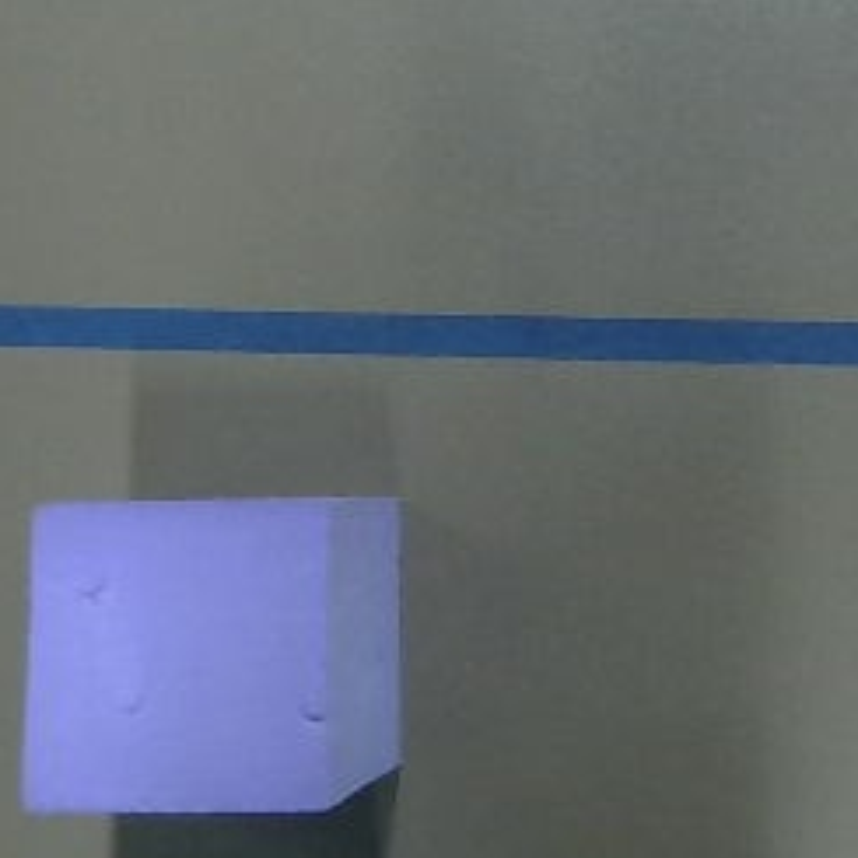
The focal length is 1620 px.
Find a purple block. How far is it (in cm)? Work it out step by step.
Pixel: (208, 639)
Edge pixels: (29, 654), (397, 654)
Span in the image = 397 − 29 = 368 px
Real span ≈ 7.7 cm
Distance = focal length × real span / span in the image = 1620 × 7.7 / 368 = 33.9 cm
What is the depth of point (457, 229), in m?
0.385
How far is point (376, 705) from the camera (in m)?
0.352
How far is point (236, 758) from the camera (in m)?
0.314
